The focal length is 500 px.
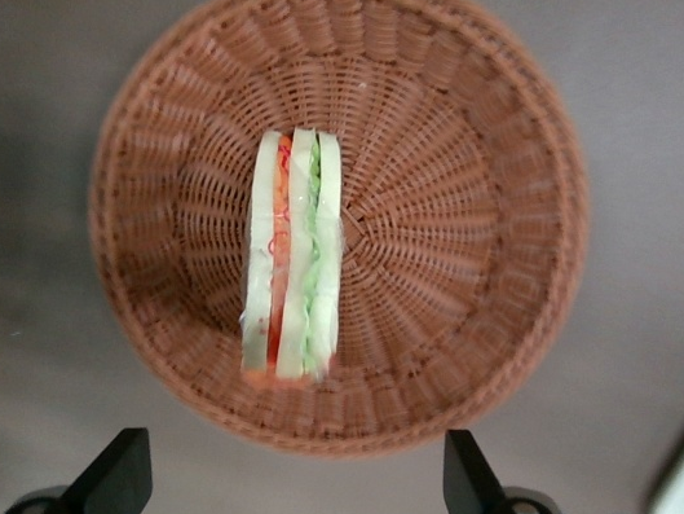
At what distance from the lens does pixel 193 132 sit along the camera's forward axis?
1.066ft

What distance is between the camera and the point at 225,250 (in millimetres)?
342

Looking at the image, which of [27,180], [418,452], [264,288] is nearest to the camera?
[264,288]

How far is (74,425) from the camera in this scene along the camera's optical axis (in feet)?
1.305

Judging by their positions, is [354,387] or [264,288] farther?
[354,387]

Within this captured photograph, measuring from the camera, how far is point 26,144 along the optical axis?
1.133 ft

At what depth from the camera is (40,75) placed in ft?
1.098

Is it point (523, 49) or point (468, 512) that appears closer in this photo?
point (468, 512)

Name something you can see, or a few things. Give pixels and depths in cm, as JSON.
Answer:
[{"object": "basket", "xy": [503, 114], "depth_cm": 29.4}, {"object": "sandwich", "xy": [294, 257], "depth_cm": 26.0}]

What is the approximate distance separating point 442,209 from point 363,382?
5.28 inches

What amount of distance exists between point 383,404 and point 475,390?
64mm

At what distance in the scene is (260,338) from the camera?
0.814 ft

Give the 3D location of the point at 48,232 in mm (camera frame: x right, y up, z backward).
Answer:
(-212, 18, -360)

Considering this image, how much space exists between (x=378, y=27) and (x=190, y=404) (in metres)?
0.262

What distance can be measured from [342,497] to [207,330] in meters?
0.184

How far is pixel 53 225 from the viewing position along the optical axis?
359 millimetres

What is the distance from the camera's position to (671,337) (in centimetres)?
36.3

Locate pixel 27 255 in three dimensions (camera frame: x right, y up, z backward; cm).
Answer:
(-23.1, 0.1, -36.5)
